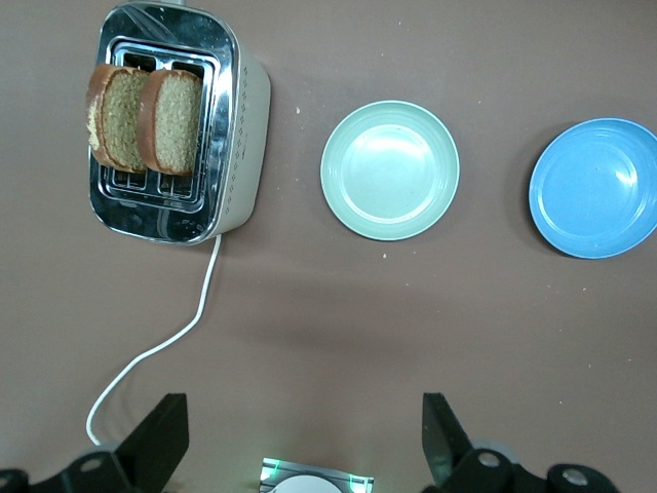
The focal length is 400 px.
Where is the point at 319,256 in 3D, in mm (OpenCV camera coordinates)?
(-19, 9, 622)

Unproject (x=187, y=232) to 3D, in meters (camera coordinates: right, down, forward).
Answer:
(-0.161, -0.020, 0.443)

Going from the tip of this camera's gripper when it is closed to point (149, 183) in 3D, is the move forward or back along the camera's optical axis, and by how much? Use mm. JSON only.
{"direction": "forward", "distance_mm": 272}

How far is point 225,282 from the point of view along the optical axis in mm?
637

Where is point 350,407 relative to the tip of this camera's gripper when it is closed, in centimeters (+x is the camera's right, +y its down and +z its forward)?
(4.2, 20.0, 50.0)

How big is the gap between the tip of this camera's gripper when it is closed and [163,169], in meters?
0.328

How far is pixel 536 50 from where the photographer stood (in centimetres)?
55.3

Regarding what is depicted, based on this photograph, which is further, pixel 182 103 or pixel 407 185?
pixel 407 185

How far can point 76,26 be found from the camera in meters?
0.582

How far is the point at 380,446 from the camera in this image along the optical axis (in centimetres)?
67.4

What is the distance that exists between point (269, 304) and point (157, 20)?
1.336ft

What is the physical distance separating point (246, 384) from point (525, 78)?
63.7 centimetres

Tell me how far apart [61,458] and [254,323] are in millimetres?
451

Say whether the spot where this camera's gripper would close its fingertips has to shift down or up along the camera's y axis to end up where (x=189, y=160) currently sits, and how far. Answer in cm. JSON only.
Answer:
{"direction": "up", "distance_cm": 16.3}

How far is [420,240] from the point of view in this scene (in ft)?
1.996

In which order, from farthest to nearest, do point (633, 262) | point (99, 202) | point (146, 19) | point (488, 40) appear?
point (633, 262)
point (488, 40)
point (99, 202)
point (146, 19)

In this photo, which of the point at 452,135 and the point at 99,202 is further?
the point at 452,135

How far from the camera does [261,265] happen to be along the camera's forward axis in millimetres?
629

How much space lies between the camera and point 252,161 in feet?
1.724

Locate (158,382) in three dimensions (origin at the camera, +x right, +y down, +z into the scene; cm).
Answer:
(-29.6, 22.5, 67.6)

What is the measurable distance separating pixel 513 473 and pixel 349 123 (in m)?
0.525

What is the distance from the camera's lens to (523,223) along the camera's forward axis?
1.950 ft

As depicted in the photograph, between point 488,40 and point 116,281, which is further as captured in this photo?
point 116,281

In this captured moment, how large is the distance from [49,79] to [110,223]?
12.92 inches

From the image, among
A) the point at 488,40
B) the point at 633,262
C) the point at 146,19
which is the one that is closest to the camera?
the point at 146,19

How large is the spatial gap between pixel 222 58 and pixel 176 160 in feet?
0.382

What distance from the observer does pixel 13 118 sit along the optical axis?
2.003 ft
